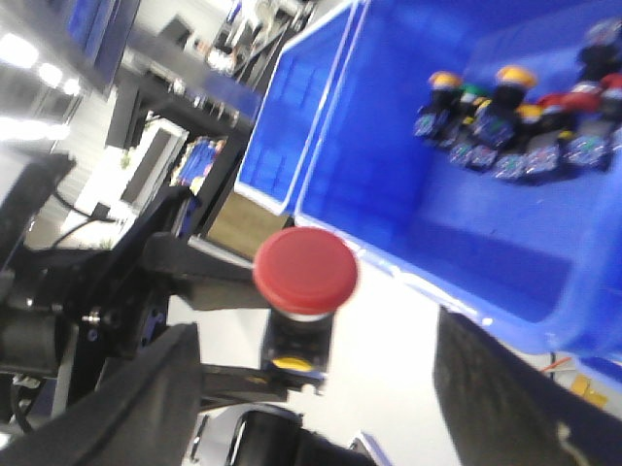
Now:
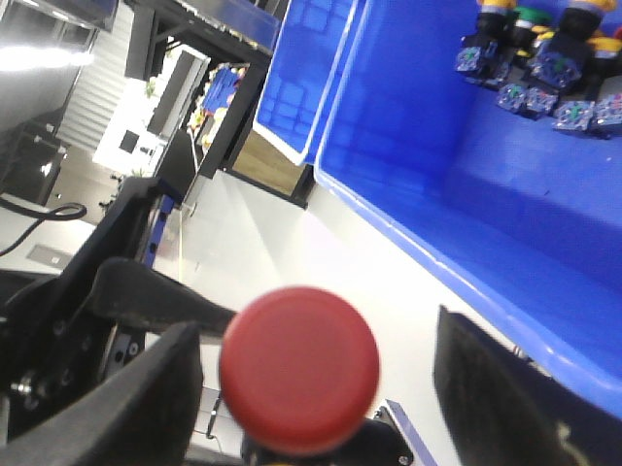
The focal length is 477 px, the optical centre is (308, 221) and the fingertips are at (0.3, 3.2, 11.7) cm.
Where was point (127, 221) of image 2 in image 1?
[162, 214]
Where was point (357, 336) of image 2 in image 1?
[344, 254]
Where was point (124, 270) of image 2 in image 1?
[168, 240]
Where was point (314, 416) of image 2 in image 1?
[317, 292]
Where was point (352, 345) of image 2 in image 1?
[341, 258]
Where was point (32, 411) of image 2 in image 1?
[92, 341]
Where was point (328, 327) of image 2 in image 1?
[326, 246]
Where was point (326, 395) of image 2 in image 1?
[324, 280]
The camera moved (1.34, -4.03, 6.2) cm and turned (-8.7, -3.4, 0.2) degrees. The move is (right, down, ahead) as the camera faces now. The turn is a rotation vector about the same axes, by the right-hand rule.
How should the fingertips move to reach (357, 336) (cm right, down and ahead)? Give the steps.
Same point in image 1: (344, 254)
Lens distortion: small
Without the rotation = (344, 254) rotated by (8.7, 3.4, -0.2) degrees = (373, 181)
Disparity in y = 181 − 336 = -155 px
Pixels from centre = 181 − 221 = -40 px
Depth = (focal length × move down − pixels from centre × move ahead) ÷ disparity = (477 × (-4.03) − (-40) × 6.2) ÷ (-155) = (-1922.31 − (-248)) ÷ (-155) = -1674.31 ÷ (-155) = 10.8 cm
Right of the camera = (x − centre x) × depth ÷ focal length = (357 − 308) × 10.8 ÷ 477 = 1.1 cm
Down from the camera = (y − centre y) × depth ÷ focal length = (336 − 221) × 10.8 ÷ 477 = 2.6 cm
Offset = (right, down, depth) − fingertips = (1.1, 2.6, 10.8) − (0.3, 3.2, 11.7) = (0.8, -0.6, -0.9) cm
Would closing now pinch that exact spot? yes
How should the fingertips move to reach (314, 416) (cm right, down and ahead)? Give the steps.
Same point in image 1: (317, 292)
Lens distortion: small
Without the rotation = (317, 292) rotated by (8.7, 3.4, -0.2) degrees = (345, 219)
Disparity in y = 219 − 416 = -197 px
Pixels from centre = 219 − 221 = -2 px
Depth = (focal length × move down − pixels from centre × move ahead) ÷ disparity = (477 × (-4.03) − (-2) × 6.2) ÷ (-197) = (-1922.31 − (-12.4)) ÷ (-197) = -1909.91 ÷ (-197) = 9.7 cm
Right of the camera = (x − centre x) × depth ÷ focal length = (314 − 308) × 9.7 ÷ 477 = 0.1 cm
Down from the camera = (y − centre y) × depth ÷ focal length = (416 − 221) × 9.7 ÷ 477 = 4.0 cm
Offset = (right, down, depth) − fingertips = (0.1, 4.0, 9.7) − (0.3, 3.2, 11.7) = (-0.2, 0.8, -2.0) cm
Would closing now pinch that exact spot? yes
